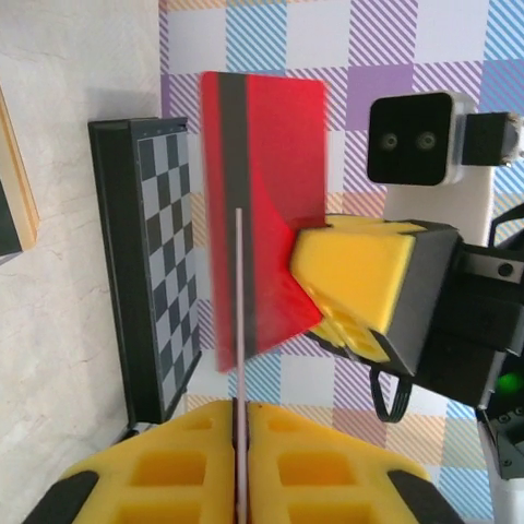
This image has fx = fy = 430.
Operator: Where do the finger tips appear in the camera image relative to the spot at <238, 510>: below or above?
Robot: above
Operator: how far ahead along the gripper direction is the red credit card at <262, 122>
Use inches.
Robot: approx. 2.3 inches
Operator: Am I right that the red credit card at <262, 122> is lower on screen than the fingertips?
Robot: no
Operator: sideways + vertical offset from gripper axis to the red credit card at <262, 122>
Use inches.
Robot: right by 0.2 inches, up by 2.2 inches
